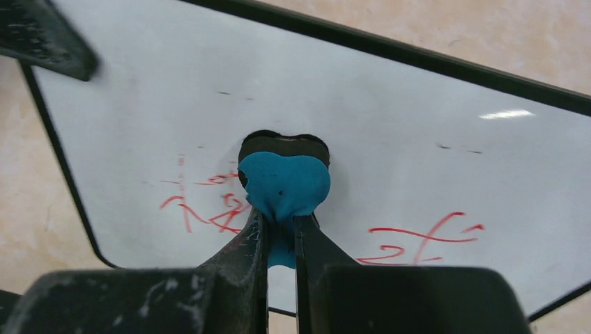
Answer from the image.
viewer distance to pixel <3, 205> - 24.5 cm
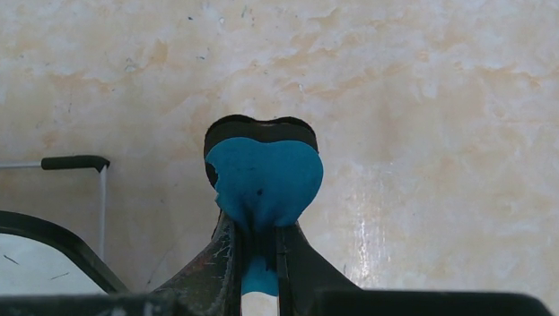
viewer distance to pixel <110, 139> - 31.0 cm
